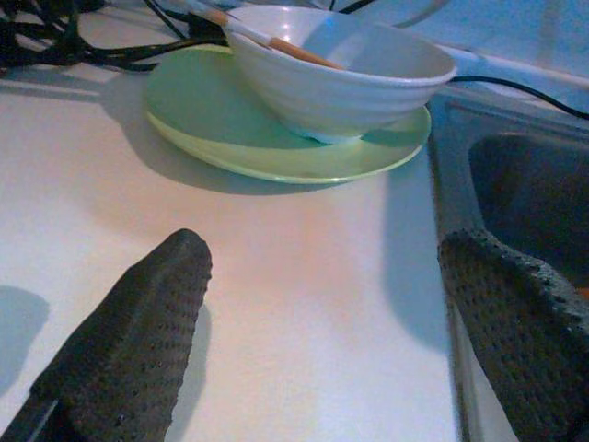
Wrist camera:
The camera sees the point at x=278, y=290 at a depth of 167 millimetres.
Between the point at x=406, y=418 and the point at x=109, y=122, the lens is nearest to the point at x=406, y=418.
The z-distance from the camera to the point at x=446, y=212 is 237 millimetres.
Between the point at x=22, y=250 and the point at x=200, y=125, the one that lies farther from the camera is the point at x=200, y=125.
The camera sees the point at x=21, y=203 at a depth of 184 millimetres.
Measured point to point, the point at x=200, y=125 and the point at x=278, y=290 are 139 millimetres apart.
